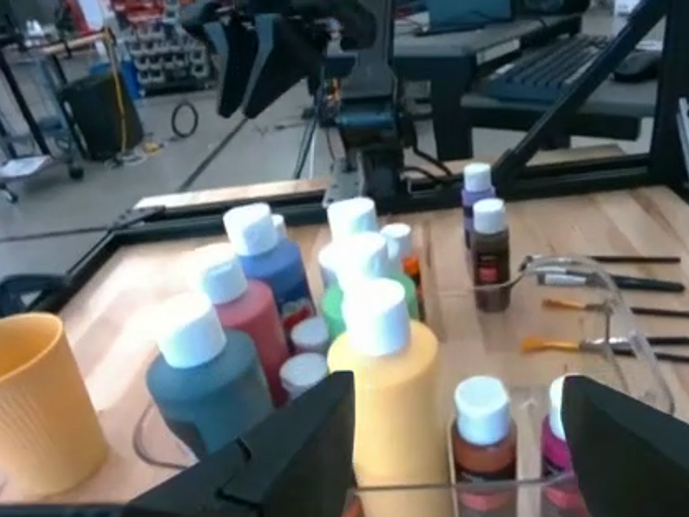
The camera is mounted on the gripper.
If depth keying removed only the more distant of the small brown bottle at pixel column 489, row 241 and the white cap at pixel column 481, row 397, would the white cap at pixel column 481, row 397 disappear from the picture? -> No
With equal real widths, which would appear wider in the image: the white cap at pixel column 481, row 397 or the small brown bottle at pixel column 489, row 241? -> The white cap
If you stood facing the lens, would the white cap at pixel column 481, row 397 be on your right compared to the blue bottle at pixel column 268, row 255? -> No
Reading the picture like a line of English text, which of the small brown bottle at pixel column 489, row 241 or the yellow bottle at pixel column 385, row 349 would you reach first? -> The yellow bottle
Would the horizontal pixel coordinate of the centre be larger than that of the small brown bottle at pixel column 489, row 241? -> No
Would the blue bottle at pixel column 268, row 255 have to move leftward in the image to sit directly above or below the white cap at pixel column 481, row 397? -> No
